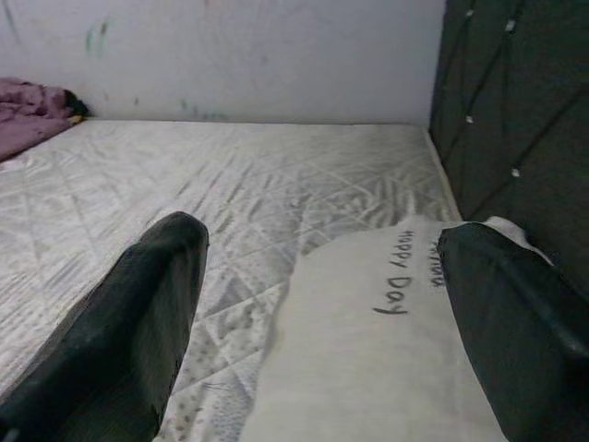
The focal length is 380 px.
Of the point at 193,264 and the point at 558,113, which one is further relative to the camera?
the point at 558,113

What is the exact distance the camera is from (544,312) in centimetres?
6.4

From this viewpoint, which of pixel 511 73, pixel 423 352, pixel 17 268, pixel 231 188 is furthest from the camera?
pixel 231 188

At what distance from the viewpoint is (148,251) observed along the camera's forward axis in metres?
0.074

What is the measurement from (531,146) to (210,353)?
50.7 centimetres

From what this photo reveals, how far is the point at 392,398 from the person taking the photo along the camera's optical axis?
0.279 metres

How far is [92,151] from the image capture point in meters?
1.161

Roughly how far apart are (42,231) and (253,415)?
0.690 metres

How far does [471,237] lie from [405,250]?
35.4cm

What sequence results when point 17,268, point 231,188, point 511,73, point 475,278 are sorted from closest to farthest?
point 475,278, point 511,73, point 17,268, point 231,188

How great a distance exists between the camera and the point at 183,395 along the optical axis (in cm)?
47.7

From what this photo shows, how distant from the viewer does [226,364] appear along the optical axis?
513 mm

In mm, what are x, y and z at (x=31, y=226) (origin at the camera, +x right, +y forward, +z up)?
(-570, 820, -12)

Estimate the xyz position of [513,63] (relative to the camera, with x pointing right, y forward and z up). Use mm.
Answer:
(321, 551, 231)

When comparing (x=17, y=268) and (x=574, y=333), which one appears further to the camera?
(x=17, y=268)

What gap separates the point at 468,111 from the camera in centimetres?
76.4

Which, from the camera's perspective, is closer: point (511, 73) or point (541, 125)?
point (541, 125)

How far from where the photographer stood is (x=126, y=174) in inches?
39.93

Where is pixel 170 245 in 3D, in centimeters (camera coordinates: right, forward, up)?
(-2.5, 7.7, -0.5)

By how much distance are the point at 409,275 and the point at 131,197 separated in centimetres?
73.3

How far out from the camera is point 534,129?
47.8 centimetres

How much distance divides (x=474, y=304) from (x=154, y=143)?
123.8 centimetres

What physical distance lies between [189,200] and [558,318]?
2.848 feet
